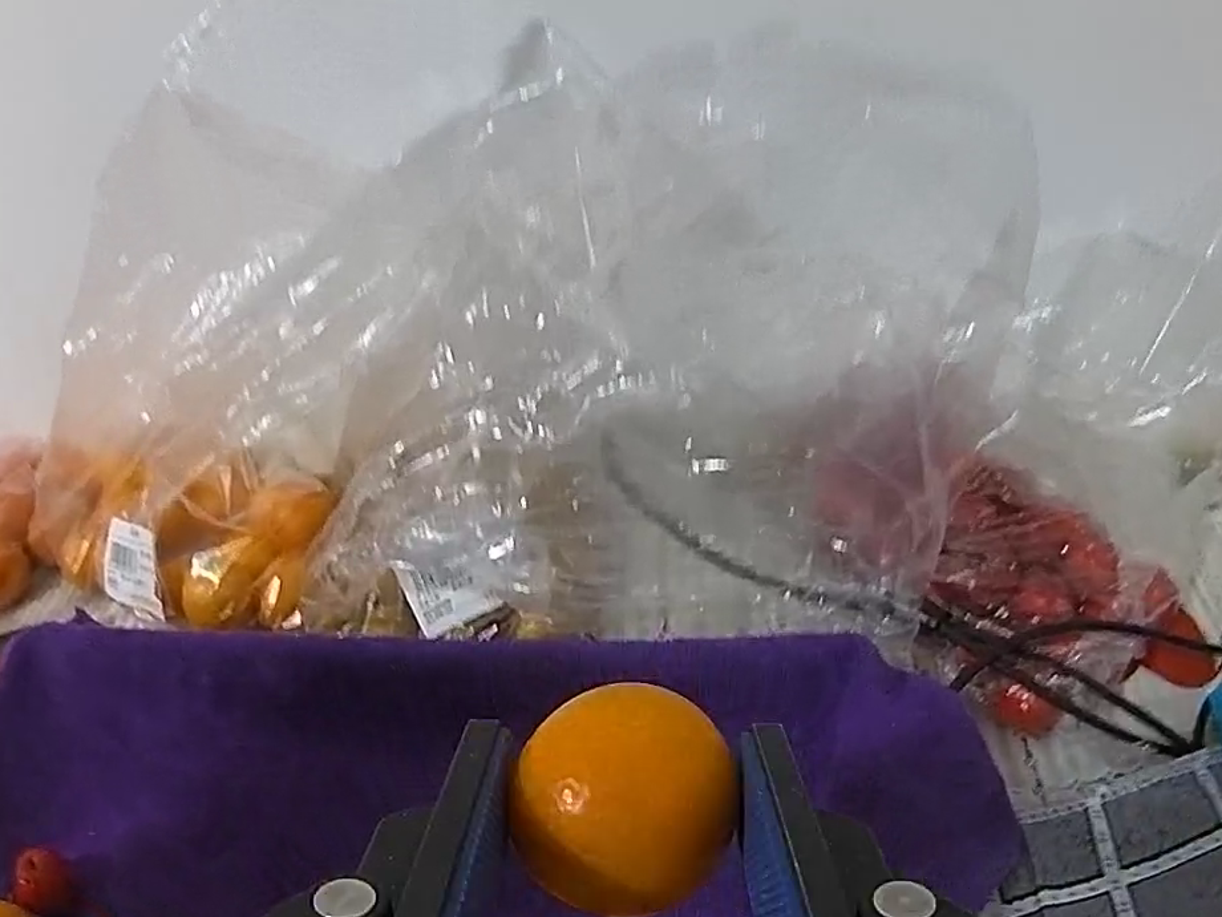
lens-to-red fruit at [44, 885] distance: 0.202 meters
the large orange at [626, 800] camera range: 0.101 meters
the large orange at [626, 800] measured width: 0.032 meters
